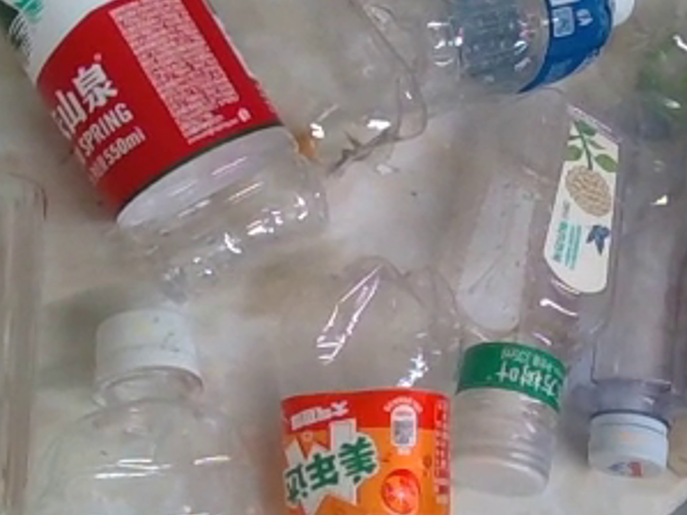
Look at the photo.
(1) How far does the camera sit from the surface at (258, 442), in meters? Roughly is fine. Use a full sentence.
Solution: The depth of the surface at (258, 442) is 0.32 m.
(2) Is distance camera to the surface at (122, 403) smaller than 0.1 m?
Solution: No.
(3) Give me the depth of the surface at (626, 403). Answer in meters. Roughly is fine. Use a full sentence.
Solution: The distance between the lens and the surface at (626, 403) is 0.36 m.
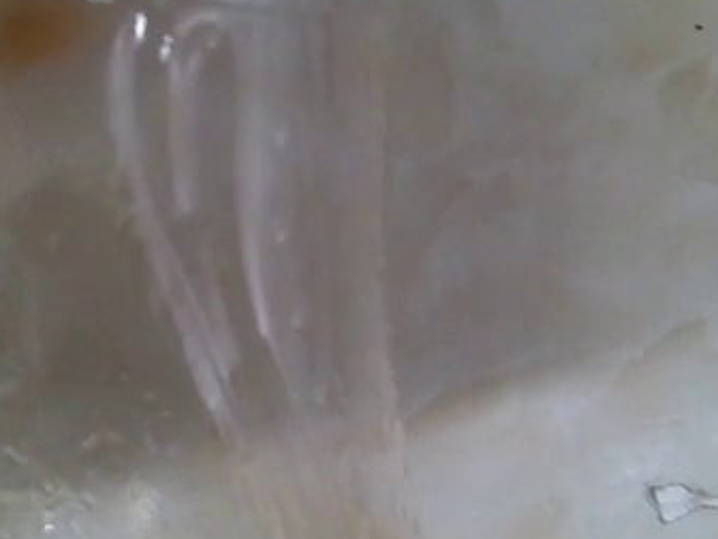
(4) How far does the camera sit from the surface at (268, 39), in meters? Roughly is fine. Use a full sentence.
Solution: The depth of the surface at (268, 39) is 0.11 m.
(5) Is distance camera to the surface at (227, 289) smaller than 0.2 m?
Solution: Yes.
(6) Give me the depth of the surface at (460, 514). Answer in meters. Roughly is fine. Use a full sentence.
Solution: The distance between the lens and the surface at (460, 514) is 0.13 m.
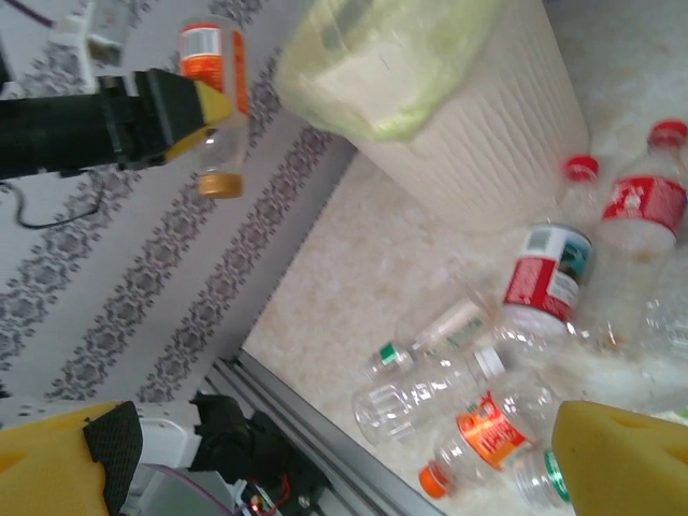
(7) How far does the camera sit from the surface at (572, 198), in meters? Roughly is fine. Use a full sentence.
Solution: The depth of the surface at (572, 198) is 0.48 m.
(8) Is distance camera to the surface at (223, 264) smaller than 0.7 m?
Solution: No.
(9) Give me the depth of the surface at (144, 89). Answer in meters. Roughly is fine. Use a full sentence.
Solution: The distance between the lens and the surface at (144, 89) is 0.32 m.
